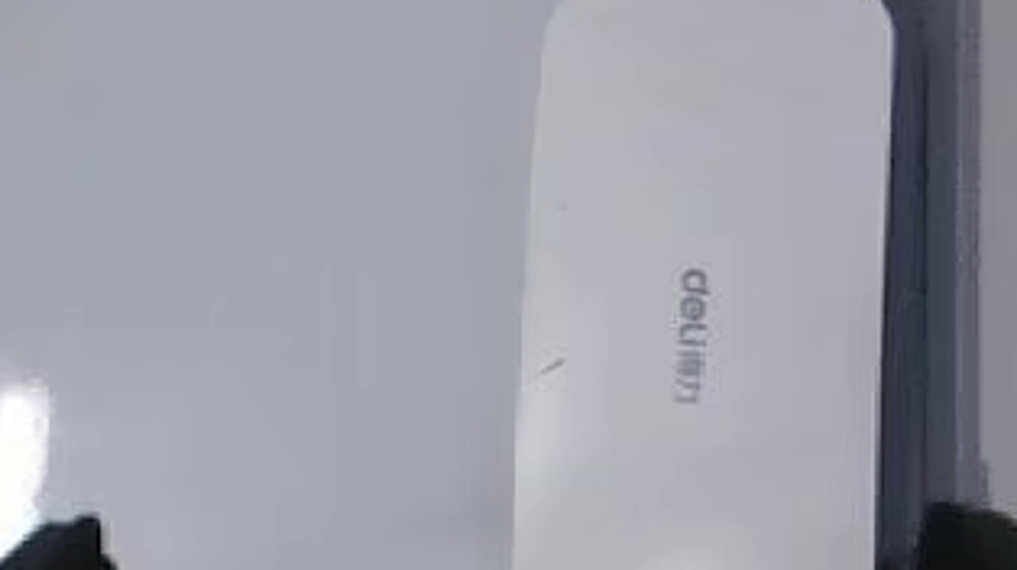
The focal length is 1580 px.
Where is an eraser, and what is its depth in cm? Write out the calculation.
Position in the image: (710, 341)
Edges: (519, 339), (881, 354)
Apparent size = sqrt((881 - 519)**2 + (354 - 339)**2) = 362 px
Physical size ~ 6.1 cm
Distance = focal length * physical size / apparent size = 1580 * 6.1 / 362 = 26.6 cm
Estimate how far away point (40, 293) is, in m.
0.346
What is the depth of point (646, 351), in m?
0.269
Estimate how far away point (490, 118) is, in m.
0.323
